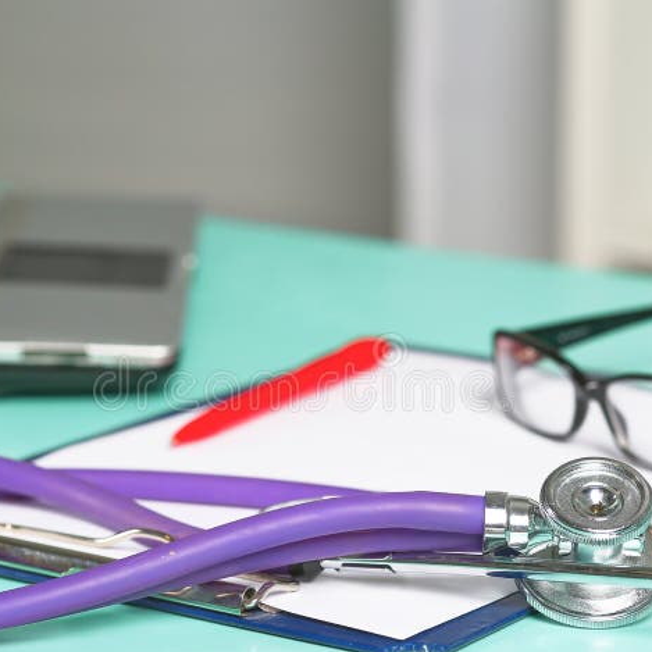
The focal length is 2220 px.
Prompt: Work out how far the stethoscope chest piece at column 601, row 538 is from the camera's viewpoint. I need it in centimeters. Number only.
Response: 60.6

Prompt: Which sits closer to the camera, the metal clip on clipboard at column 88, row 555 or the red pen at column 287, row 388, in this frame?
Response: metal clip on clipboard

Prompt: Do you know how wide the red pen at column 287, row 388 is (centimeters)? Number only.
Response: 1.1

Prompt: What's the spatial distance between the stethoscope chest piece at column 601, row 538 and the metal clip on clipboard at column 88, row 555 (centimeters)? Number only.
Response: 14.9

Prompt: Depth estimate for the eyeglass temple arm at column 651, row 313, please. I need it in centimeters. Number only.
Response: 91.5

